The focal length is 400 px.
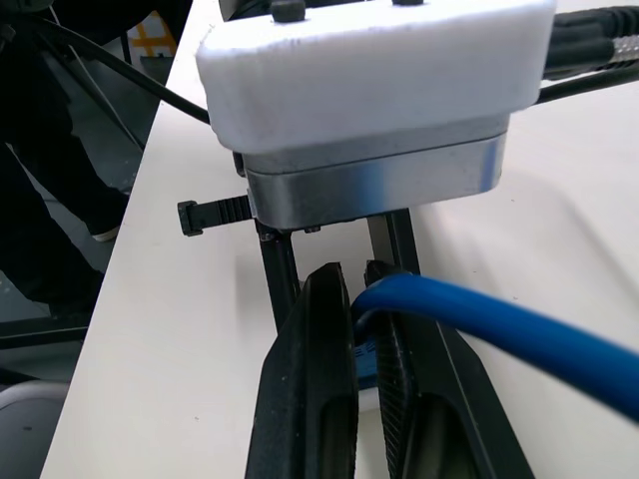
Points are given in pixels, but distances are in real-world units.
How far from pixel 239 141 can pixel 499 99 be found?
0.044 meters

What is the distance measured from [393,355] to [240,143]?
0.146ft

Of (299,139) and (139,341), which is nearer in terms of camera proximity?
(299,139)

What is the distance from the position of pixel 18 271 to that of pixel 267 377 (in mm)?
957

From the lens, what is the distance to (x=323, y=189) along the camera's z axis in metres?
0.074

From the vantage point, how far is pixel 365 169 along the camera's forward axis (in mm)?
72

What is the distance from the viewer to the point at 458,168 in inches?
2.92

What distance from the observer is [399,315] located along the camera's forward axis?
0.070 m

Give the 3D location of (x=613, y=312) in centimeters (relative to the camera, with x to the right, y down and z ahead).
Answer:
(12.1, 2.9, 15.9)

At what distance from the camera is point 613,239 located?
0.178 metres

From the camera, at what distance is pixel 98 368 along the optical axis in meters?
0.167

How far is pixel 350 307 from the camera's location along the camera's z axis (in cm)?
8.1

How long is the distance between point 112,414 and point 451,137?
0.525 ft

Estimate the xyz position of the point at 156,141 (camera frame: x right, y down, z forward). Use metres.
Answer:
(-0.103, -0.065, 0.254)

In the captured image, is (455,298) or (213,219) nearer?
(455,298)

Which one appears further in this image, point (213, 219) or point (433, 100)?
point (213, 219)

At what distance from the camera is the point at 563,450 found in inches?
5.21
